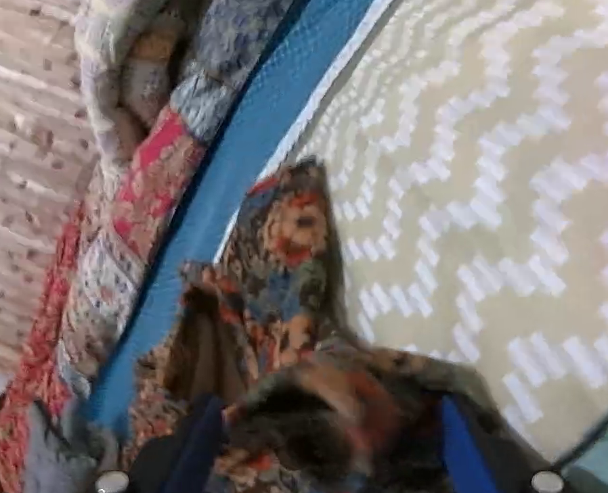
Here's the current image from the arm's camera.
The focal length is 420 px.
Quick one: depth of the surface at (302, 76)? 39.8 cm.
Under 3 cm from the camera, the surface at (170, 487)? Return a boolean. False
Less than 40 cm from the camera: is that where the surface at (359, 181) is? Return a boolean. True
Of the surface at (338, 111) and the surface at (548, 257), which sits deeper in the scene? The surface at (338, 111).
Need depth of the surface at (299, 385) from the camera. 12.0 cm.
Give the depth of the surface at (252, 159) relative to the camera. 43.6 cm.
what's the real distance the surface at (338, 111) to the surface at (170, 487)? 26.1 cm.
